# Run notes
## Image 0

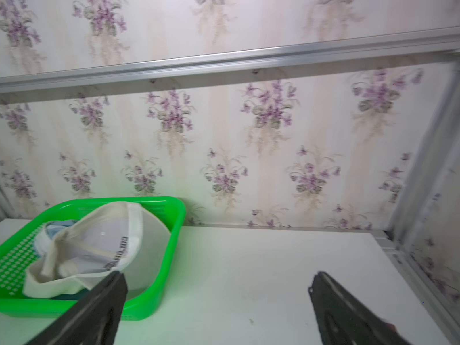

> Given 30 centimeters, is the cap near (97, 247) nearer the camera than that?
no
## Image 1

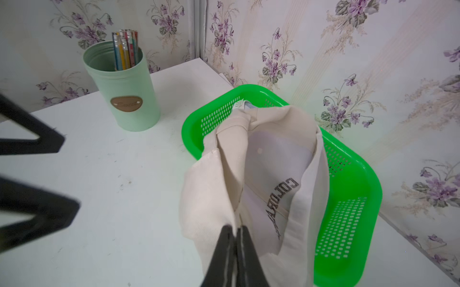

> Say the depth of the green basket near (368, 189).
32.1 centimeters
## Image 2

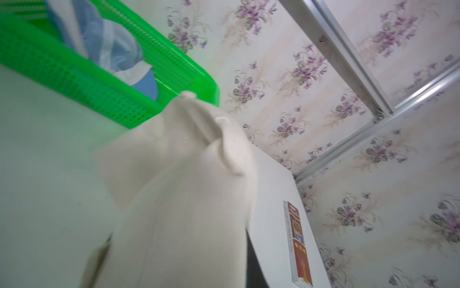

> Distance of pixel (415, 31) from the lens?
44.8 centimeters
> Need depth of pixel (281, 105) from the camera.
57.4 centimeters
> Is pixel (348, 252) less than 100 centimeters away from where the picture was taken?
yes
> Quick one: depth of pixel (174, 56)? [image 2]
41.7 centimeters
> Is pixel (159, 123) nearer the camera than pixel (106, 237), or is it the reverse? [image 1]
pixel (106, 237)
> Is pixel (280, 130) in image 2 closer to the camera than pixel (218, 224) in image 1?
no
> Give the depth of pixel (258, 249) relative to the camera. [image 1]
12.7 centimeters
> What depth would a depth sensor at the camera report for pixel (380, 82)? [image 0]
40.2 centimeters
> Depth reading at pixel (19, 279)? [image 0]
38.1 centimeters
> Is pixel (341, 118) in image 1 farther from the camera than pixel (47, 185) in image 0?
no
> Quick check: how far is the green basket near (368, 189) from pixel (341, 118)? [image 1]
16.0 centimeters
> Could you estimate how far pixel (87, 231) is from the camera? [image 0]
41.2 centimeters
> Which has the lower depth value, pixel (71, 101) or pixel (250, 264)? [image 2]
pixel (250, 264)
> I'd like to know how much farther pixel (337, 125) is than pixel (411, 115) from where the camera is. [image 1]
10.4 centimeters
